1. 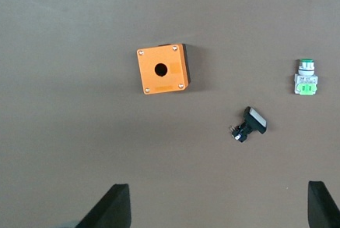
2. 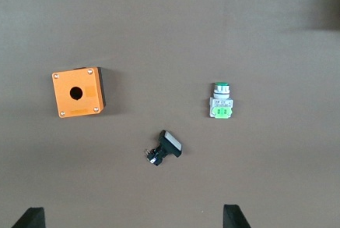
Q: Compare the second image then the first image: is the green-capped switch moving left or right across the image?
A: right
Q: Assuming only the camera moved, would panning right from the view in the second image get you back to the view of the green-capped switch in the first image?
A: no
